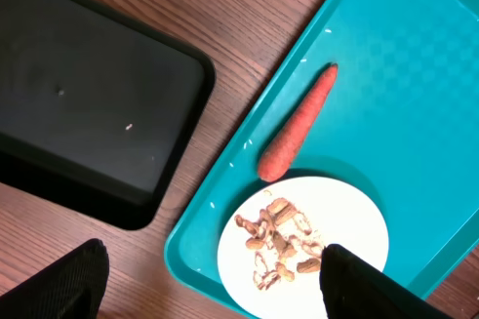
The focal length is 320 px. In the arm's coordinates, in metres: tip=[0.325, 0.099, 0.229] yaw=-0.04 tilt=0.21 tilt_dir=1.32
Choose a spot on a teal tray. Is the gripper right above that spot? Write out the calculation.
Teal tray: pixel (417, 137)
Where the gripper would land: (204, 118)
Offset right in the picture: about 0.223 m
Offset up in the picture: about -0.018 m
Picture right, in the arm's axes = (cos(yaw), sin(yaw)) = (cos(-0.04), sin(-0.04)) = (0.999, -0.040)
Picture up, in the arm's axes = (-sin(yaw), cos(yaw)) = (0.040, 0.999)
Move = offset right * picture right + offset up * picture up = 0.223 * (0.999, -0.040) + (-0.018) * (0.040, 0.999) = (0.222, -0.027) m
Target = tip + move = (0.325, 0.099) + (0.222, -0.027) = (0.547, 0.072) m
Length of the move = sqrt(0.222^2 + (-0.027)^2) = 0.224 m
Lined up (within 0.02 m)? 0.224 >= 0.02, so no
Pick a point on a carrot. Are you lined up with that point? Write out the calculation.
Carrot: pixel (278, 156)
Where the gripper would land: (204, 118)
Offset right in the picture: about 0.071 m
Offset up in the picture: about -0.033 m
Picture right, in the arm's axes = (cos(yaw), sin(yaw)) = (cos(-0.04), sin(-0.04)) = (0.999, -0.040)
Picture up, in the arm's axes = (-sin(yaw), cos(yaw)) = (0.040, 0.999)
Move = offset right * picture right + offset up * picture up = 0.071 * (0.999, -0.040) + (-0.033) * (0.040, 0.999) = (0.070, -0.036) m
Target = tip + move = (0.325, 0.099) + (0.070, -0.036) = (0.395, 0.063) m
Length of the move = sqrt(0.070^2 + (-0.036)^2) = 0.079 m
Lined up (within 0.02 m)? 0.079 >= 0.02, so no
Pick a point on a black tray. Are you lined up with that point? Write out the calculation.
Black tray: pixel (57, 95)
Where the gripper would land: (204, 118)
Offset right in the picture: about -0.146 m
Offset up in the picture: about 0.023 m
Picture right, in the arm's axes = (cos(yaw), sin(yaw)) = (cos(-0.04), sin(-0.04)) = (0.999, -0.040)
Picture up, in the arm's axes = (-sin(yaw), cos(yaw)) = (0.040, 0.999)
Move = offset right * picture right + offset up * picture up = -0.146 * (0.999, -0.040) + 0.023 * (0.040, 0.999) = (-0.145, 0.029) m
Target = tip + move = (0.325, 0.099) + (-0.145, 0.029) = (0.180, 0.128) m
Length of the move = sqrt((-0.145)^2 + 0.029^2) = 0.148 m
Lined up (within 0.02 m)? 0.148 >= 0.02, so no
